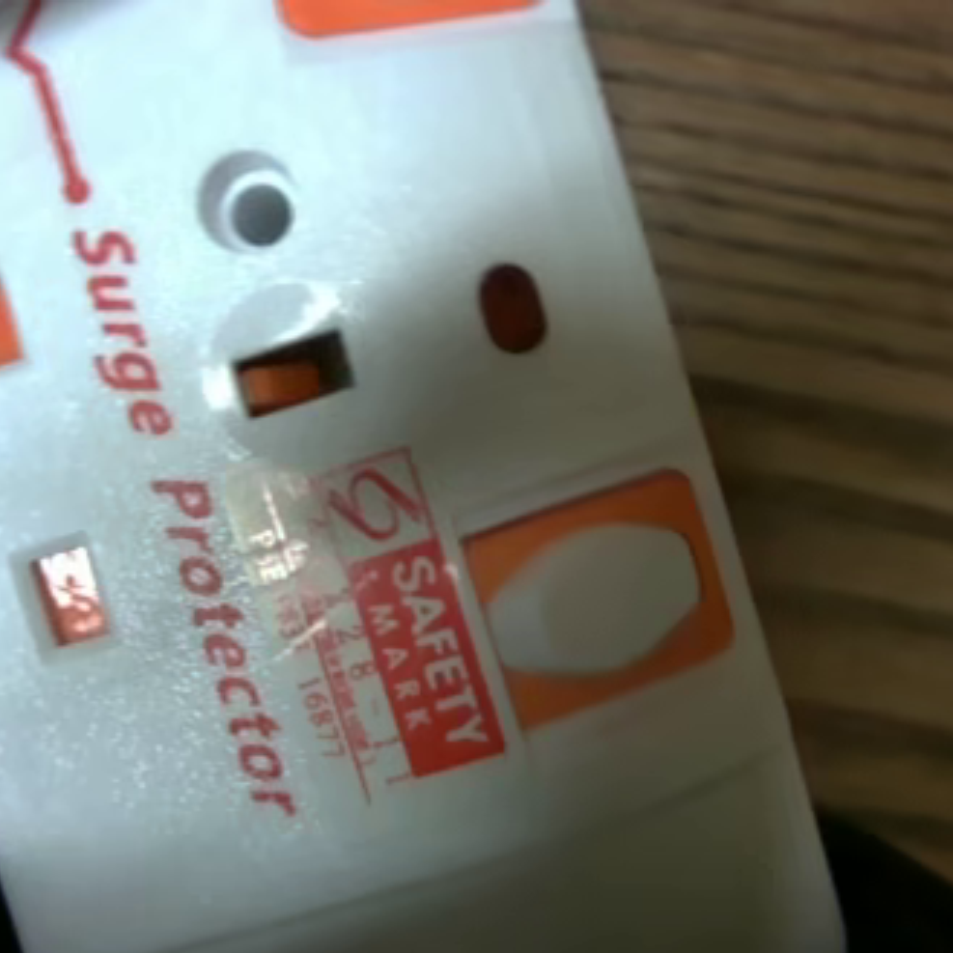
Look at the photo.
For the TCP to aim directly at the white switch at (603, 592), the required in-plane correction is 0.012 meters to the right and 0.036 meters up.
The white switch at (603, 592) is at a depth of 0.073 meters.
